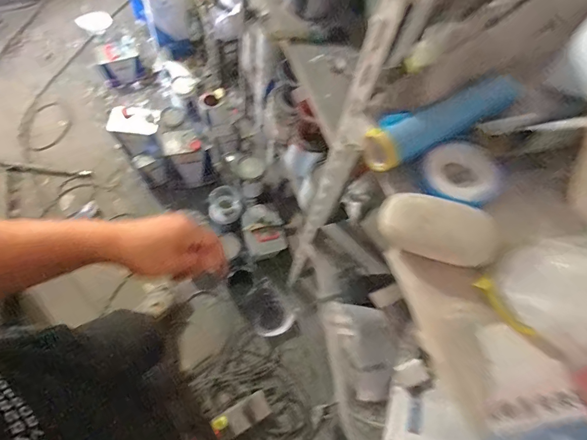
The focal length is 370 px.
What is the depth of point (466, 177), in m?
0.337
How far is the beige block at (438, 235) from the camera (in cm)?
32.6
